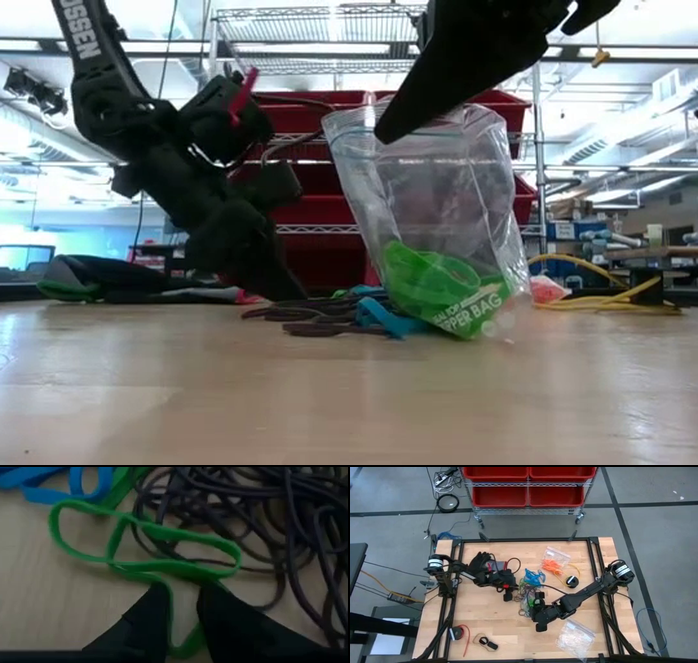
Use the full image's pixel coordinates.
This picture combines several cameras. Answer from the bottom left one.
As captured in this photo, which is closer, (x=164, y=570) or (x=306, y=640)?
(x=306, y=640)

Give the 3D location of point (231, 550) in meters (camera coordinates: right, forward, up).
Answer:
(0.022, 0.106, 0.006)

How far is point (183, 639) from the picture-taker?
9.6 centimetres

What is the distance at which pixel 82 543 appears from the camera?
107 millimetres

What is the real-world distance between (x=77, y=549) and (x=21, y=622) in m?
0.033

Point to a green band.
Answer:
(185, 649)

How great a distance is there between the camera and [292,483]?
0.112 metres

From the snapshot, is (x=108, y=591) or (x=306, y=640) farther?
(x=108, y=591)

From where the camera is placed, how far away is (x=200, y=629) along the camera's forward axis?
98 millimetres

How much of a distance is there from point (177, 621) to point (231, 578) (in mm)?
27

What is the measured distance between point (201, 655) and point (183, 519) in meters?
0.053

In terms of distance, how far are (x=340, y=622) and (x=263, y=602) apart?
2.8 centimetres

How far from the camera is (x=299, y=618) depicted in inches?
3.99

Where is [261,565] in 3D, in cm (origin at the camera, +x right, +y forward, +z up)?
(3.5, 10.8, 0.0)

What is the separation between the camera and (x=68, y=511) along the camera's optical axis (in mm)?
112

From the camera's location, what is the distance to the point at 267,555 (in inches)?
4.30

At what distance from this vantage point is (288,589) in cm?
10.5
